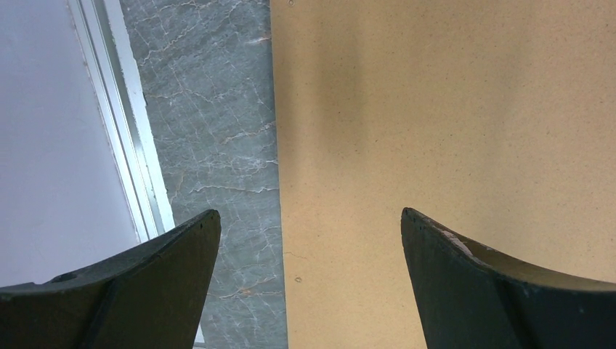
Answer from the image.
Q: Is the board at x=450, y=109 more distant from the camera than 0.09 meters? Write 1 for yes and 0 for no.
A: 1
Q: How much further from the lens than point x=361, y=65 is point x=38, y=195? (in m)
A: Point x=38, y=195 is farther by 0.046 meters.
Q: From the camera's point of view, is point x=492, y=89 or point x=245, y=156 farther away?
A: Point x=245, y=156 is the farther one.
Q: how much further is point x=289, y=326 than point x=574, y=242 from the cam
(in m)
A: Looks like 0.072 meters.
Q: how far away is point x=245, y=156 from point x=38, y=195
(in m)
A: Straight line: 0.162 meters.
Q: Camera-to-point x=58, y=219 range? (in m)
A: It's 0.250 meters away.
Q: What distance separates point x=289, y=326 from point x=574, y=242? (in m)
A: About 0.228 meters.
